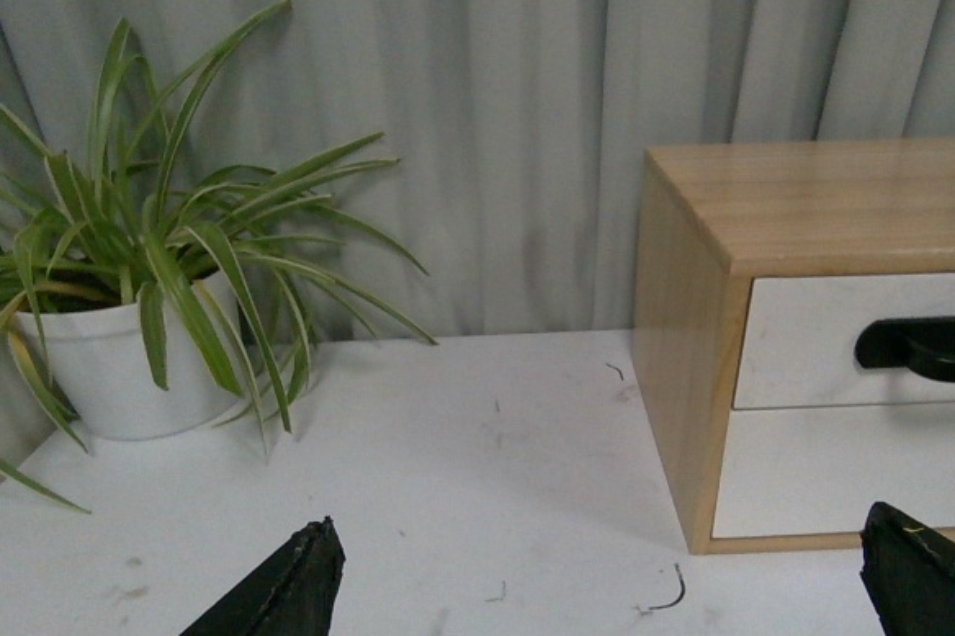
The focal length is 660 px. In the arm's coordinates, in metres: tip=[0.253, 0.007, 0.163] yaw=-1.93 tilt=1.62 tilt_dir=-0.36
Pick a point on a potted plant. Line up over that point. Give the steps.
Potted plant: at (156, 322)
Spot straight below the gripper: below the picture
Gap right in the picture ≈ -0.242 m
Gap up in the picture ≈ 0.304 m
Picture right, in the arm's axes = (cos(yaw), sin(yaw)) = (cos(-1.93), sin(-1.93)) = (-0.352, -0.936)
Picture up, in the arm's axes = (-sin(yaw), cos(yaw)) = (0.936, -0.352)
Move = gap right × picture right + gap up × picture up = -0.242 × (-0.352, -0.936) + 0.304 × (0.936, -0.352) = (0.370, 0.120) m
Target = tip + move = (0.253, 0.007) + (0.370, 0.120) = (0.623, 0.127) m
Distance to move = √(0.370² + 0.120²) = 0.389 m
Lined up already (within 0.02 m)? 0.389 ≥ 0.02, so no
